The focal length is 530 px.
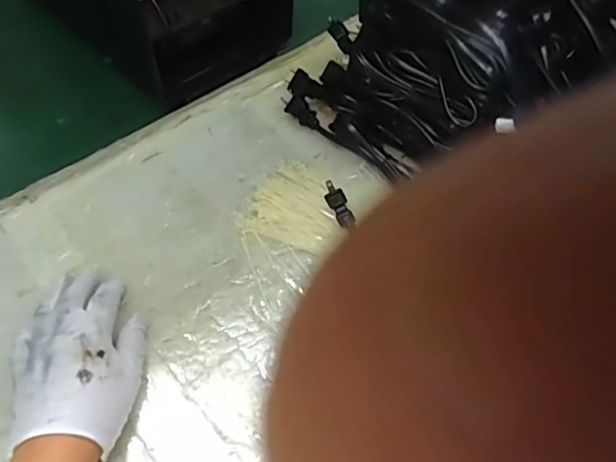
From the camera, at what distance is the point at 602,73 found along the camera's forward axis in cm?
44.4

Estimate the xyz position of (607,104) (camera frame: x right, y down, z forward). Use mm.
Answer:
(251, -106, 443)

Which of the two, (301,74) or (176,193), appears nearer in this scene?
(176,193)

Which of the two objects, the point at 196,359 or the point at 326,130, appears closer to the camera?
the point at 196,359

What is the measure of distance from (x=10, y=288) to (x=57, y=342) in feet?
0.354

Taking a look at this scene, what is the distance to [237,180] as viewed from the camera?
1.747ft

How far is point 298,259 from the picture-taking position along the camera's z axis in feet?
1.567

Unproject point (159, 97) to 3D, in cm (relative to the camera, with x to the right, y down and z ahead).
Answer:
(-16.6, -14.9, 59.2)

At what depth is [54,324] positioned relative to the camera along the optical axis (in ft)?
1.305

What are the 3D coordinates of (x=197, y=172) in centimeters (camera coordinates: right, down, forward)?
(-11.2, -5.9, 53.5)

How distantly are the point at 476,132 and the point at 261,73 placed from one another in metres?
0.276

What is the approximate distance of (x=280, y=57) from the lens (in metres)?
0.655

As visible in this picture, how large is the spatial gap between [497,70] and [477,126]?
2.00 inches

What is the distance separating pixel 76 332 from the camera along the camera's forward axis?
390 millimetres

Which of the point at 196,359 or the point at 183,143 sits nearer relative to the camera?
the point at 196,359

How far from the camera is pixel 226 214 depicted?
0.507 m

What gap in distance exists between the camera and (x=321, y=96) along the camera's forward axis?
578 mm

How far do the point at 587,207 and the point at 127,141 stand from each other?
45.1 cm

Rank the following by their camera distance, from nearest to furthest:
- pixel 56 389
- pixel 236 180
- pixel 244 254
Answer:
pixel 56 389
pixel 244 254
pixel 236 180

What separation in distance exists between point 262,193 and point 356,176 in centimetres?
9.9

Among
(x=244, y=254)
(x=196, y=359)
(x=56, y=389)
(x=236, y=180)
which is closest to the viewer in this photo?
(x=56, y=389)

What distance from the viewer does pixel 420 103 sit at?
0.501m

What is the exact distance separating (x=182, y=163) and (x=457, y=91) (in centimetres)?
27.6
